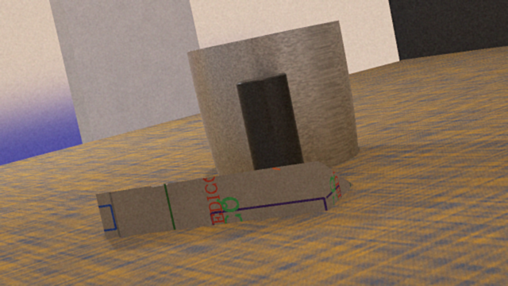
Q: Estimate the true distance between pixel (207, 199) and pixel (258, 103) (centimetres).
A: 7.6 cm
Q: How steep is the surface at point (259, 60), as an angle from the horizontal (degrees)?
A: 90 deg
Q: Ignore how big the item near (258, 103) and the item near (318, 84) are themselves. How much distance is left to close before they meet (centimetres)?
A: 1.3 cm
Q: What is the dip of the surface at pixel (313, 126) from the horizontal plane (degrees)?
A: 87 deg
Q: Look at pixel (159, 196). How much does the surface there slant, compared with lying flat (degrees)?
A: 90 deg
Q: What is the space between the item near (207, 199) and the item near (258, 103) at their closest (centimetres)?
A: 0.5 cm
